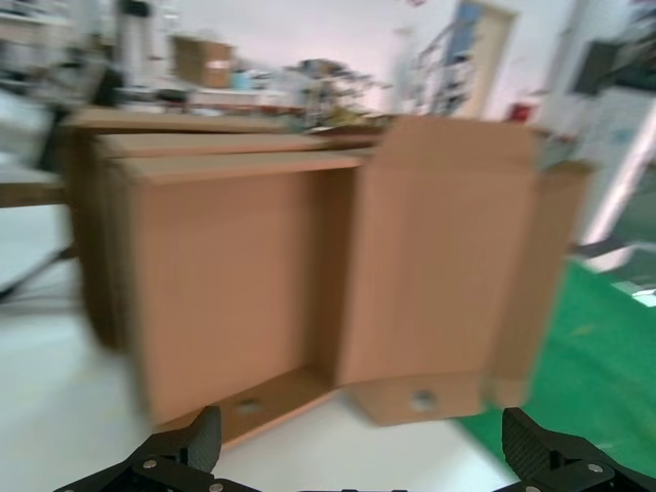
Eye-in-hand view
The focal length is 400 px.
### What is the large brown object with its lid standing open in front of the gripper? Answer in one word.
Box

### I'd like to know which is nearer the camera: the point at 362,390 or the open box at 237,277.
That's the open box at 237,277.

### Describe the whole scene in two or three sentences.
An open cardboard box stands upright on a white surface, with more cardboard right behind it and a green area to the right. Two black gripper fingers reach in from the bottom edge. The background is a blurry, cluttered room with pale walls and assorted equipment.

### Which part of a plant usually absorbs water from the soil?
The roots

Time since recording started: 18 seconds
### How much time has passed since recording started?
18 seconds

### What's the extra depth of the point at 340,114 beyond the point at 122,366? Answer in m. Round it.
4.6 m.

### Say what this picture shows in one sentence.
A blurry view past two black gripper fingers shows an open brown cardboard box standing on a white surface.

